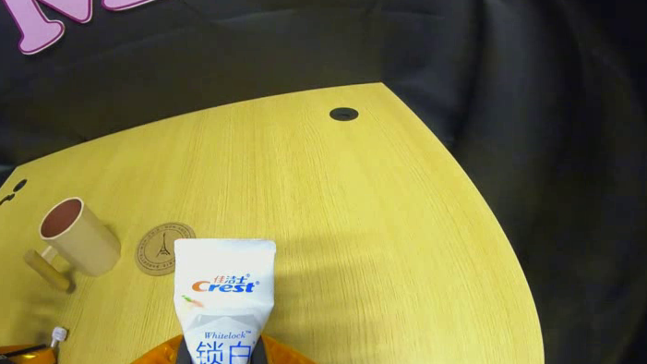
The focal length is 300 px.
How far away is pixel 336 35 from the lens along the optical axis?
0.516 meters

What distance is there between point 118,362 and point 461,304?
36.3cm

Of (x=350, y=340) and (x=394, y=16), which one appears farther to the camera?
(x=394, y=16)

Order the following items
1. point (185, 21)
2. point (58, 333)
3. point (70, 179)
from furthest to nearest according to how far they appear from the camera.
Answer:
point (70, 179) > point (185, 21) > point (58, 333)

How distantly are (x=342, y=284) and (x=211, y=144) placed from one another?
360 mm

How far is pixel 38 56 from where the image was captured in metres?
0.333

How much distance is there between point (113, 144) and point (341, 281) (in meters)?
0.601

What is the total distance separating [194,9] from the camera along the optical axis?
40.6 centimetres

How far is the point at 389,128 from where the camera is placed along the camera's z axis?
0.487 m

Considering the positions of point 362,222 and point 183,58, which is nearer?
point 362,222

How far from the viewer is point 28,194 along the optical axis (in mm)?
439

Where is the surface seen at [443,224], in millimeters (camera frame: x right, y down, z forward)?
(147, 51, 333)

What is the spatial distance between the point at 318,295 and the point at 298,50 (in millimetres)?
487

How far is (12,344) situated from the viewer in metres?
0.171

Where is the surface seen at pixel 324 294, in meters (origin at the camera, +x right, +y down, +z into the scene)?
(0.007, 0.123, 0.274)

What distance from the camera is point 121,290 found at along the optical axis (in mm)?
269

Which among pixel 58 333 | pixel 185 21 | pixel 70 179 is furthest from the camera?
pixel 70 179

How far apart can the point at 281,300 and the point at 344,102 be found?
0.438 m

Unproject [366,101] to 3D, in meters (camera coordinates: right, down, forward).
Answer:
(0.094, -0.177, 0.565)

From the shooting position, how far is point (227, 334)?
108 mm

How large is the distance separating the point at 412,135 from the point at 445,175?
0.108 meters

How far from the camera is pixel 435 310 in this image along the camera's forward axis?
0.254 meters

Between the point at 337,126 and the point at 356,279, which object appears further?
the point at 337,126
